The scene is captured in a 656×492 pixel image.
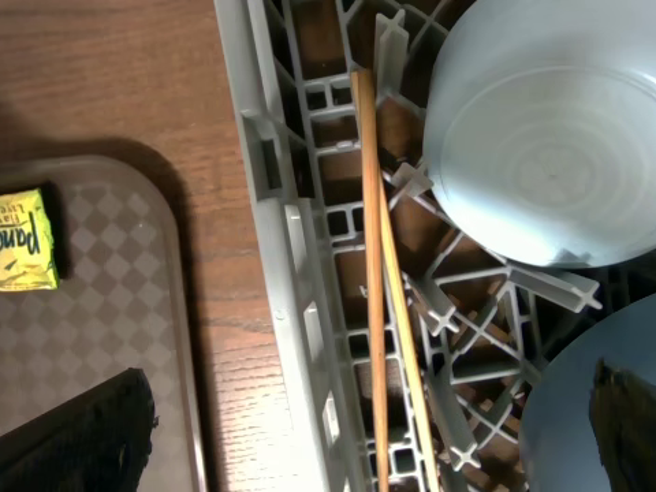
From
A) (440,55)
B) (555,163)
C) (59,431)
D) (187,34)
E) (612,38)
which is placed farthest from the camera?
(187,34)

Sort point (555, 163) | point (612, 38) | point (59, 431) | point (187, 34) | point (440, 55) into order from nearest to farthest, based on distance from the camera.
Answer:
point (59, 431) → point (612, 38) → point (555, 163) → point (440, 55) → point (187, 34)

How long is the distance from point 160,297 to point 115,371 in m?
0.05

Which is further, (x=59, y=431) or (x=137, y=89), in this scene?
(x=137, y=89)

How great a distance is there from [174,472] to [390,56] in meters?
0.26

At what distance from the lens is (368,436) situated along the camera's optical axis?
24.3 centimetres

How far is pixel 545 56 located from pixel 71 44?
0.26 m

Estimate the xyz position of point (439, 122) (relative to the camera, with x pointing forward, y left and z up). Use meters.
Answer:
(0.159, -0.041, 0.045)

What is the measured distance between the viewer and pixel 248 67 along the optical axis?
0.508 feet

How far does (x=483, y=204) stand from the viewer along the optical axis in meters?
0.17

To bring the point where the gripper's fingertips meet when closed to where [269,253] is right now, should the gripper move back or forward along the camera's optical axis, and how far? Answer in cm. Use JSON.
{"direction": "forward", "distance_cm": 6.2}

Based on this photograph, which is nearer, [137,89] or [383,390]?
[383,390]

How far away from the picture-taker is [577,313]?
21.9cm

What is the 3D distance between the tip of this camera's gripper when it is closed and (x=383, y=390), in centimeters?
14.5

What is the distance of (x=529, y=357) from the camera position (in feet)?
0.76

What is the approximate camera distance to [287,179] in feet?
0.60

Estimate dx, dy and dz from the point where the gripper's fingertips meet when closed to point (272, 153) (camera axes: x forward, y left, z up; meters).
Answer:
(0.077, 0.028, 0.070)

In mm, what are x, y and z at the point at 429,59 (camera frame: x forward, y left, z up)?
(235, -55, 101)

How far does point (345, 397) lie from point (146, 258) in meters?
0.14

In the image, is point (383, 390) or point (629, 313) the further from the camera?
point (383, 390)

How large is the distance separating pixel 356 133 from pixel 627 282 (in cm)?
16.6

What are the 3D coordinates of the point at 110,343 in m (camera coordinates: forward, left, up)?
(0.269, 0.127, -0.057)

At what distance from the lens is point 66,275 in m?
0.27

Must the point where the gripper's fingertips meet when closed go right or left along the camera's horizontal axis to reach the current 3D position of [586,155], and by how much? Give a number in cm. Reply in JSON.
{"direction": "right", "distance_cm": 7.8}

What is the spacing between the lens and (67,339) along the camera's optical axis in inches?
10.67

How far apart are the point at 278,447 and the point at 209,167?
0.553 feet

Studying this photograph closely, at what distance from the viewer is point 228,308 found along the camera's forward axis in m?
0.26
